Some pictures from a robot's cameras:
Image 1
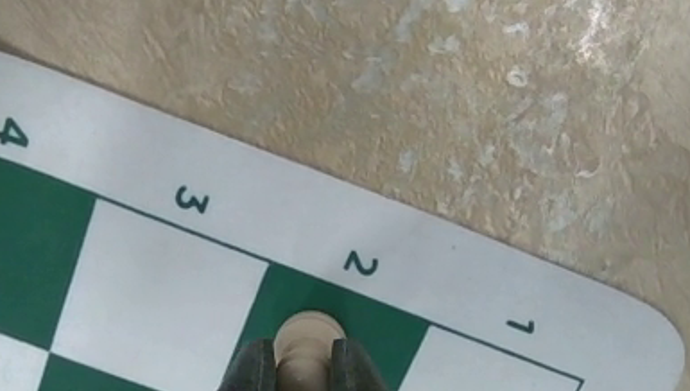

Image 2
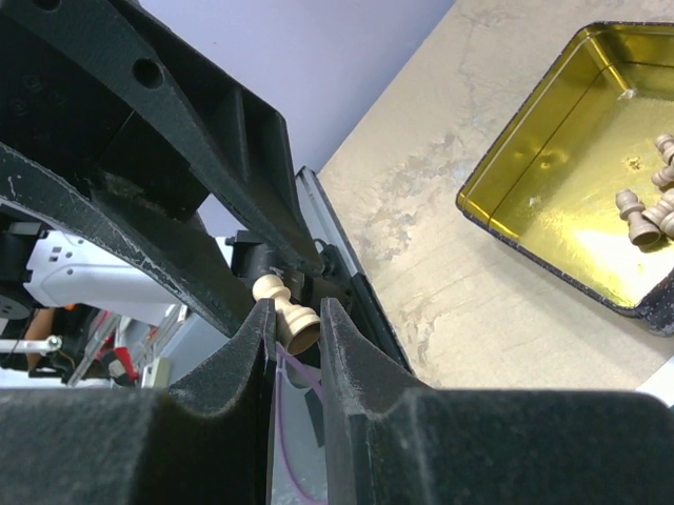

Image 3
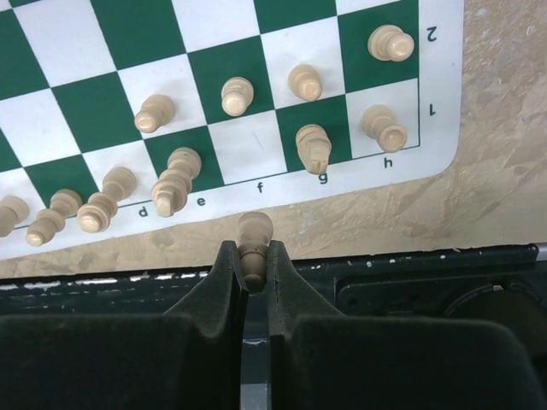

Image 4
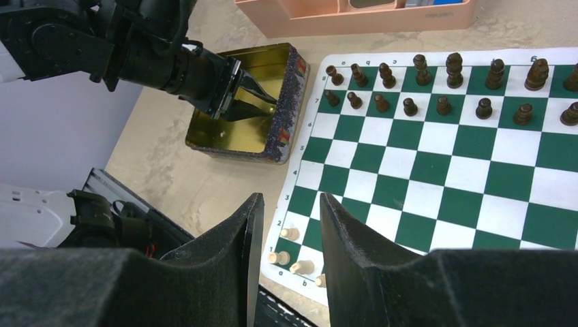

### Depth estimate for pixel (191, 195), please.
~515 mm.

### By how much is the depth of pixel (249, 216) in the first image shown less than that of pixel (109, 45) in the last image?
112 mm.

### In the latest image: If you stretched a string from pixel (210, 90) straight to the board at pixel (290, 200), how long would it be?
~180 mm.

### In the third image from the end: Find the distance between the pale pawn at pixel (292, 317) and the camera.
~140 mm.

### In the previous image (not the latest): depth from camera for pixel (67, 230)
~227 mm.

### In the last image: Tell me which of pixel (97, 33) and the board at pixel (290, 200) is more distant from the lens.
The board at pixel (290, 200).

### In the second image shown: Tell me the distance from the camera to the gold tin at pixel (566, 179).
~380 mm.

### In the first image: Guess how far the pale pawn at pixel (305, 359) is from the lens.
~149 mm.

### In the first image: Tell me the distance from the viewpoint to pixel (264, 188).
~157 mm.

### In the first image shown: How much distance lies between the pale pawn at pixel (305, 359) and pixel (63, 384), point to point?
~56 mm.

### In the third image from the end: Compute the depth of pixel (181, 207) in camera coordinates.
~192 mm.

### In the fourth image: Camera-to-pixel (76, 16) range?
~249 mm.

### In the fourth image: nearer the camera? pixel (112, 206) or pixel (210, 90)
Pixel (210, 90).

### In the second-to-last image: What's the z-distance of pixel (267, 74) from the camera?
~187 mm.

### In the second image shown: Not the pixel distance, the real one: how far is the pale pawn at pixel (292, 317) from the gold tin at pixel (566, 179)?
~320 mm.

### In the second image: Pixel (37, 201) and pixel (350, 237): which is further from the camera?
Pixel (350, 237).

